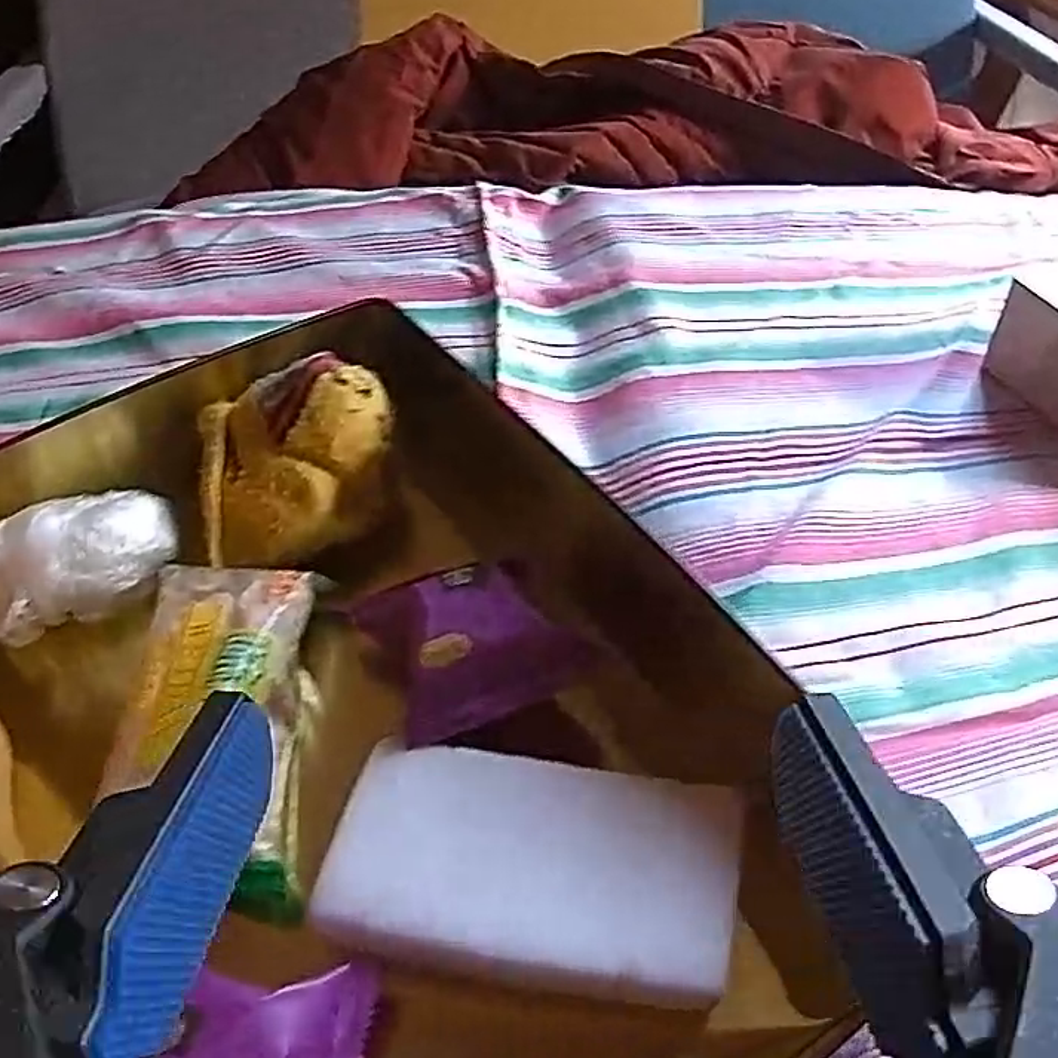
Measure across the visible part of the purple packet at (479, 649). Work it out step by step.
Actual span ≈ 4.4 cm
Opposite edges: (445, 571), (508, 714)
Apparent span = √((508 - 445)² + (714 - 571)²) = 156 px
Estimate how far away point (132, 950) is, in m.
0.071
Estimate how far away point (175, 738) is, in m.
0.221
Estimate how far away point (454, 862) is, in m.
0.198
